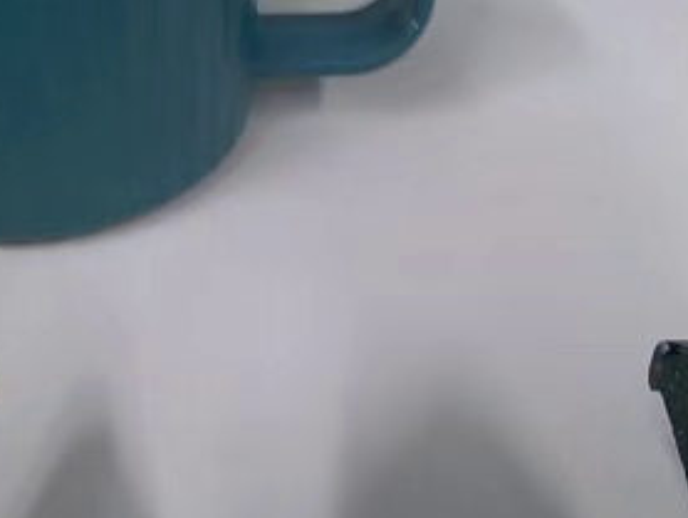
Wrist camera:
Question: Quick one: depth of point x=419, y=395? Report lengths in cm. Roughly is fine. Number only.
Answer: 13

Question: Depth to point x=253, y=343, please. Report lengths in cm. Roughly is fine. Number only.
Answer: 14

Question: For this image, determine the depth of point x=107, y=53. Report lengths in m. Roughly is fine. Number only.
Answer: 0.13

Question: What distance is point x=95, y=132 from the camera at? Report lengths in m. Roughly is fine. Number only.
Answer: 0.13

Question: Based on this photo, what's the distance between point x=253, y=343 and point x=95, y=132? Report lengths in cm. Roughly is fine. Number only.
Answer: 4

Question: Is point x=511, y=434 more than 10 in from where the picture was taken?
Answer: no

